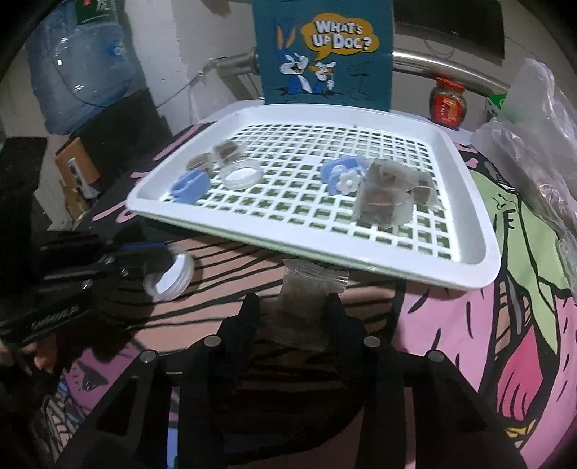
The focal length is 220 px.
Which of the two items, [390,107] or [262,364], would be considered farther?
[390,107]

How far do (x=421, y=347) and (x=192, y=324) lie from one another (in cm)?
14.2

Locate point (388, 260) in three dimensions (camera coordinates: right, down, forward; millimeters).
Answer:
(48, 9, 101)

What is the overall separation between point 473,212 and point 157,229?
27.6 centimetres

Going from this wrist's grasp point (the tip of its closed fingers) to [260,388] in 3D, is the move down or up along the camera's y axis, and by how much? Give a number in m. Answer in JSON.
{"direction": "down", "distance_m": 0.042}

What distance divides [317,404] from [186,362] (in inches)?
2.81

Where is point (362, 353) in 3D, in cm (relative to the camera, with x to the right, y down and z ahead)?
(2.7, 4.1, 7.2)

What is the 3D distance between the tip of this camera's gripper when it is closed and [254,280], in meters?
0.031

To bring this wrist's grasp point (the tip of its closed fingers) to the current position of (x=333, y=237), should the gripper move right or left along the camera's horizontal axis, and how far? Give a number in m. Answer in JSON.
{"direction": "right", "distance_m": 0.021}

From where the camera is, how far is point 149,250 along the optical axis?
0.127 meters

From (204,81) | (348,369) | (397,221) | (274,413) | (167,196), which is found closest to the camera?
(348,369)

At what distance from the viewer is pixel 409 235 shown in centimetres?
14.1

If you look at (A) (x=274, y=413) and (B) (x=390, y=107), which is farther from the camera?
(B) (x=390, y=107)

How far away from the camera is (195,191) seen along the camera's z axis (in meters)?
0.187

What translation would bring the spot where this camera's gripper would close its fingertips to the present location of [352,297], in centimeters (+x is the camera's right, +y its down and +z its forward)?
(3.7, -0.3, 0.0)

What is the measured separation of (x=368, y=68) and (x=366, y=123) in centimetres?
14.8

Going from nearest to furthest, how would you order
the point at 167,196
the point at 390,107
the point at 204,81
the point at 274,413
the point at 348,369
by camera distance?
the point at 348,369 → the point at 274,413 → the point at 167,196 → the point at 390,107 → the point at 204,81

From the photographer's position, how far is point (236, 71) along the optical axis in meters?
0.436

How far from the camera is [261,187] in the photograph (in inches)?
7.57

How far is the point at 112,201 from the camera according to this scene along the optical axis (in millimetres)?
246

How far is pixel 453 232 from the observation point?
0.453 feet

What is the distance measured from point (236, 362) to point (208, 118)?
51.2 cm

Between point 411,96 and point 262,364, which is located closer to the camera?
point 262,364

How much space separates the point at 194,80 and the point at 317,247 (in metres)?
0.529

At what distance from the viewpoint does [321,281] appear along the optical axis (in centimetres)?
11.7

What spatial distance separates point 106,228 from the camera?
20.8 centimetres

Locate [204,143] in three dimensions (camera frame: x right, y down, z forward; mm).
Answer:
(-111, -129, 254)
